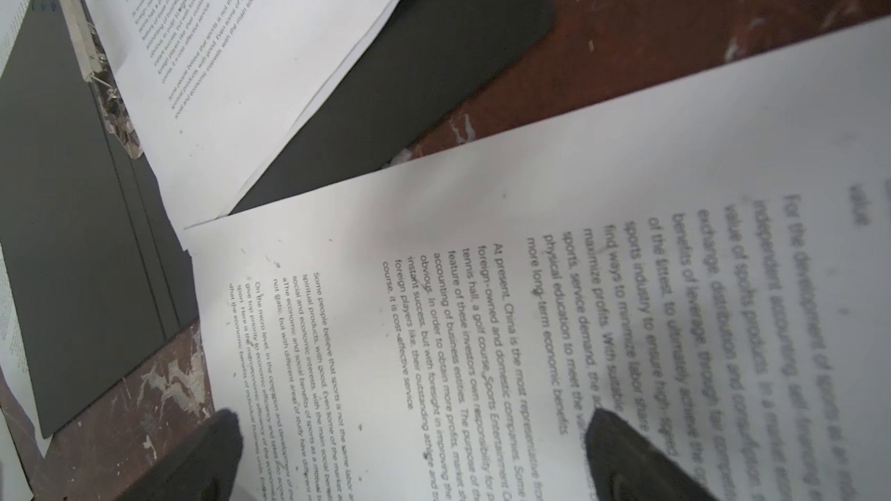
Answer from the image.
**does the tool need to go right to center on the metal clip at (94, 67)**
no

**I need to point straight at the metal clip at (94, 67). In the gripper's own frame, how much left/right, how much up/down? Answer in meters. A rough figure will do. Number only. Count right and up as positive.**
-0.18, 0.07

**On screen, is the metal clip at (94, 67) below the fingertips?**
no

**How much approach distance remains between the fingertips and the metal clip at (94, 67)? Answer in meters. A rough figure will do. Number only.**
0.16

